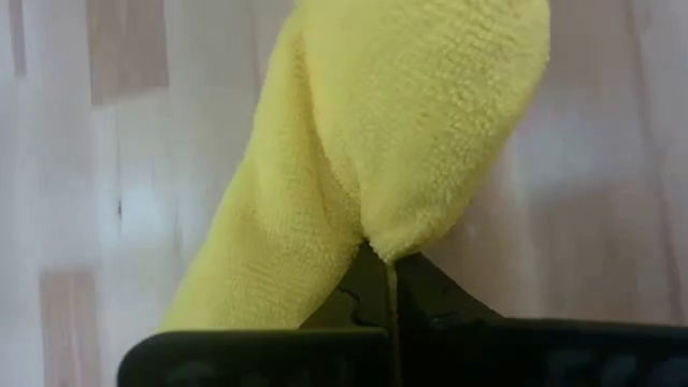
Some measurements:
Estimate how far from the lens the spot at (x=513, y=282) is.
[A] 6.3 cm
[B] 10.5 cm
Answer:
B
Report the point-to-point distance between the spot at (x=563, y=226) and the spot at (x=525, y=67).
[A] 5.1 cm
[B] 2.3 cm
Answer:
A
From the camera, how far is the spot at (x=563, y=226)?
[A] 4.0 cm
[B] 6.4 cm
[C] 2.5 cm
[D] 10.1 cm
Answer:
D
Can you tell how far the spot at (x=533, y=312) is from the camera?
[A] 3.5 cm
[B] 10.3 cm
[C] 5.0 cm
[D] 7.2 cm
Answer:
B
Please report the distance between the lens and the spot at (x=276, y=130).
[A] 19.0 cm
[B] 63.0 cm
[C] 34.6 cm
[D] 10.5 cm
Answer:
D
